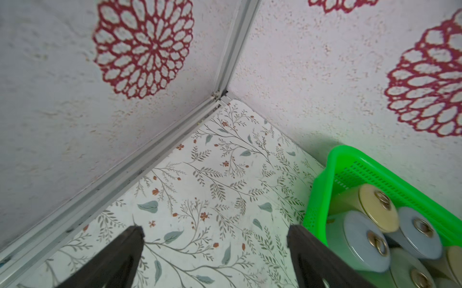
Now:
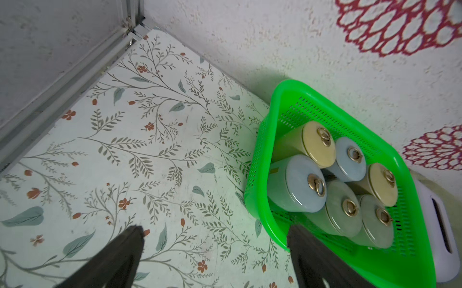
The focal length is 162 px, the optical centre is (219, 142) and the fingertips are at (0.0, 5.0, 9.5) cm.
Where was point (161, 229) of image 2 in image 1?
[226, 246]
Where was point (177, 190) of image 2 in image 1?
[241, 218]
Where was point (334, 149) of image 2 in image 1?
[396, 216]
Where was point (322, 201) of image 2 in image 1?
[386, 263]
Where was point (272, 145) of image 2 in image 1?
[329, 198]
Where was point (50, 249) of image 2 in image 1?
[157, 232]
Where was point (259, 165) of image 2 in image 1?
[317, 213]
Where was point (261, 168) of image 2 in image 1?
[319, 216]
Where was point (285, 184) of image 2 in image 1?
[343, 235]
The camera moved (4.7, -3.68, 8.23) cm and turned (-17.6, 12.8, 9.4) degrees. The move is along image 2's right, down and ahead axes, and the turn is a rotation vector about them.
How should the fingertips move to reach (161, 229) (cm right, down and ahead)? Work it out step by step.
In image 1: (226, 246)
Lens distortion: small
Corrected for the turn = (226, 246) rotated by (17.6, -12.8, -9.4) degrees = (202, 187)
Shift in y = 187 - 229 = -42 px
Pixels from centre = 187 - 142 = 45 px
Depth = (focal length * move down - pixels from centre * move ahead) / shift = (162 * (-3.68) - 45 * 8.23) / (-42) = (-596.16 - 370.35) / (-42) = -966.51 / (-42) = 23.0 cm
Right of the camera ~ -8.3 cm
Down from the camera ~ 11.6 cm
Offset = (right, down, depth) - fingertips = (-8.3, 11.6, 23.0) - (0.0, 5.0, 9.5) = (-8.3, 6.6, 13.5) cm
Between the fingers? no
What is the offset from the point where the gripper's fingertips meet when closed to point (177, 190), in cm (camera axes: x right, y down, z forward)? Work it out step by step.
In image 1: (241, 218)
Lens distortion: small
Corrected for the turn = (241, 218) rotated by (17.6, -12.8, -9.4) degrees = (211, 162)
Shift in x = 211 - 177 = 34 px
Pixels from centre = 211 - 219 = -8 px
Depth = (focal length * move right - pixels from centre * move ahead) / shift = (162 * 4.7 - (-8) * 8.23) / 34 = (761.4 - (-65.84)) / 34 = 827.24 / 34 = 24.3 cm
Right of the camera ~ -6.4 cm
Down from the camera ~ 6.8 cm
Offset = (right, down, depth) - fingertips = (-6.4, 6.8, 24.3) - (0.0, 5.0, 9.5) = (-6.4, 1.8, 14.8) cm
Between the fingers? no
